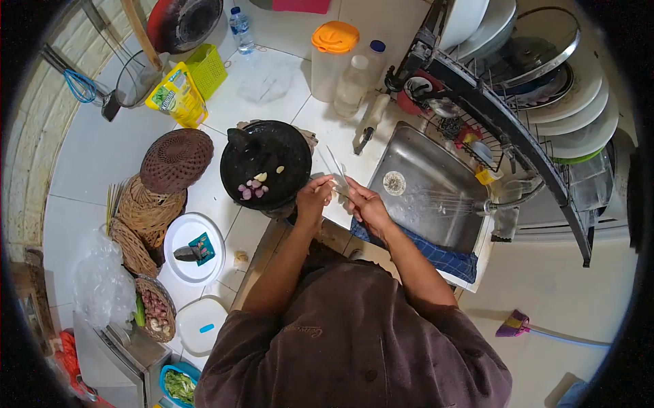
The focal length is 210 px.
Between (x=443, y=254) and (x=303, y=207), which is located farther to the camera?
(x=443, y=254)

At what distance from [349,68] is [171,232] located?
2.162ft

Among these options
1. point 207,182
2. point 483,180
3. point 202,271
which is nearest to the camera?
point 202,271

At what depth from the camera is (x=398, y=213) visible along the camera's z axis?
73.5 cm

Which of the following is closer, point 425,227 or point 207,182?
point 207,182

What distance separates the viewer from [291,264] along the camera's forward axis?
40.5cm

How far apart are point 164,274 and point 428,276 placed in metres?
0.78

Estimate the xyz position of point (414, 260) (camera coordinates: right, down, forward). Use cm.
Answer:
(18.4, 12.1, 37.9)

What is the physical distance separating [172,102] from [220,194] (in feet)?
1.03

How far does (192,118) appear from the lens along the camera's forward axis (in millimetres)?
521

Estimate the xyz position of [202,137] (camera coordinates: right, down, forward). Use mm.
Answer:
(-374, -195, 555)

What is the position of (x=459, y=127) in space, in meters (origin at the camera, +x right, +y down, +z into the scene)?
(0.393, -0.208, 0.481)

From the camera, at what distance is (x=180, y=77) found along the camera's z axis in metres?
0.40

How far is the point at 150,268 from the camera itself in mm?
430

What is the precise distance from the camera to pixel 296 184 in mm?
548

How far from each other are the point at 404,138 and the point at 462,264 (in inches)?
20.12

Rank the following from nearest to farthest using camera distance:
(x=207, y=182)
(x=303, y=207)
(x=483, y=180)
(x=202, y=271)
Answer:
1. (x=303, y=207)
2. (x=202, y=271)
3. (x=207, y=182)
4. (x=483, y=180)

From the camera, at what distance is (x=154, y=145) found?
18.83 inches

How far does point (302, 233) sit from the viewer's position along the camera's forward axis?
425 millimetres

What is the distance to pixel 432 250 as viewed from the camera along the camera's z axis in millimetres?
589

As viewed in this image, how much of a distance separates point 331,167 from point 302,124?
163 mm

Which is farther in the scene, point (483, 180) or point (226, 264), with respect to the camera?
point (483, 180)

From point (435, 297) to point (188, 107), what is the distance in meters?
0.79
